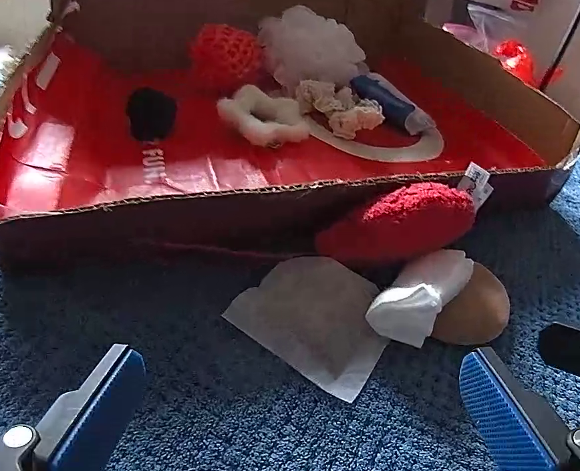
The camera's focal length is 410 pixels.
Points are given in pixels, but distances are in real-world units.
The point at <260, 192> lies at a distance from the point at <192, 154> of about 10.6 centimetres.
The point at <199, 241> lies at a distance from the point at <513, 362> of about 15.3 centimetres.
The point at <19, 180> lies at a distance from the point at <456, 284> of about 21.4 centimetres.
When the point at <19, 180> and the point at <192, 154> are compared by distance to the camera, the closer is the point at <19, 180>.
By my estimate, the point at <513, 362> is 16.4 centimetres from the camera.
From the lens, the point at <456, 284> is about 16.6 centimetres away.
